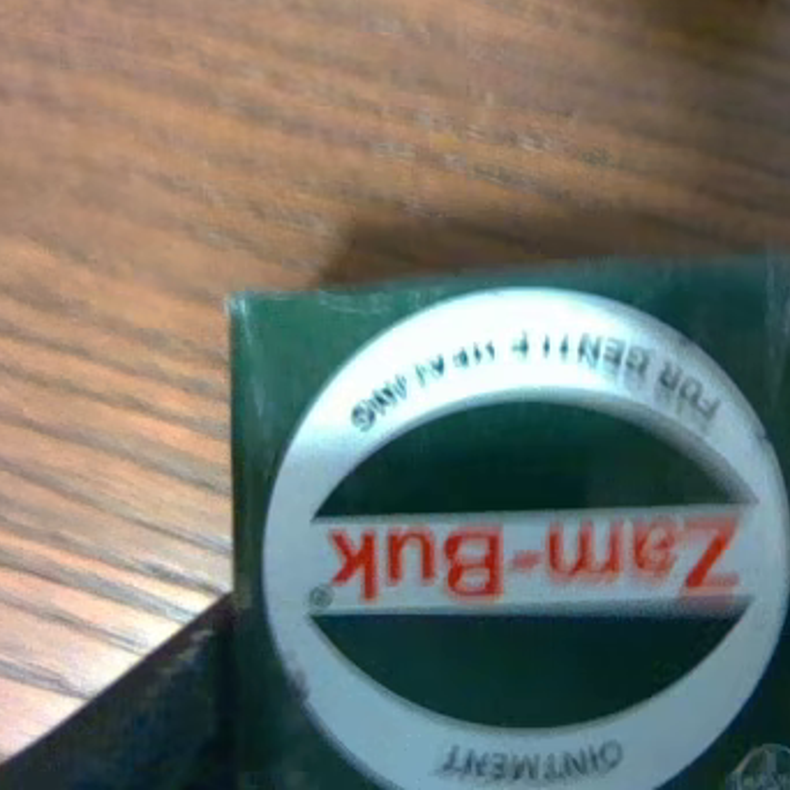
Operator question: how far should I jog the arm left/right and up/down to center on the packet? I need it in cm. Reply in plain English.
You point straight at the packet after moving 0.3 cm to the right and 2.1 cm up.

